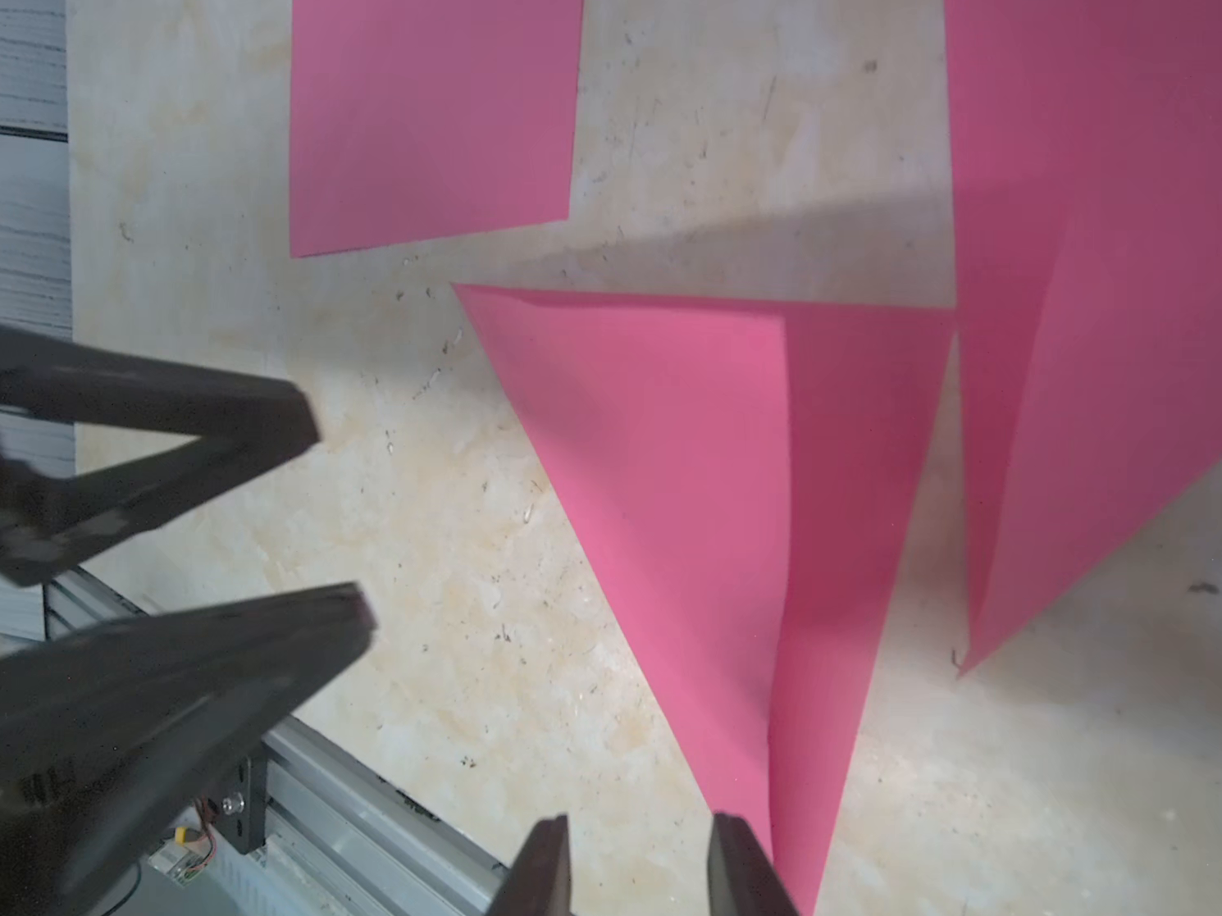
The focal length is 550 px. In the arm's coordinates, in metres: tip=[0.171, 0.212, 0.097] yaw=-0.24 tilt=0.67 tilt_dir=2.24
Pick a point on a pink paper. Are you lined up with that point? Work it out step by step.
Pink paper: pixel (1198, 149)
Going straight down, the gripper lands at: (797, 676)
Offset right in the picture ≈ 0.081 m
Offset up in the picture ≈ 0.122 m
Picture right, in the arm's axes = (cos(yaw), sin(yaw)) = (cos(-0.24), sin(-0.24)) = (0.971, -0.238)
Picture up, in the arm's axes = (-sin(yaw), cos(yaw)) = (0.238, 0.971)
Move = offset right × picture right + offset up × picture up = 0.081 × (0.971, -0.238) + 0.122 × (0.238, 0.971) = (0.108, 0.099) m
Goal = tip + move = (0.171, 0.212) + (0.108, 0.099) = (0.279, 0.311) m
Distance to move = √(0.108² + 0.099²) = 0.147 m
Lined up (within 0.02 m)? 0.147 ≥ 0.02, so no
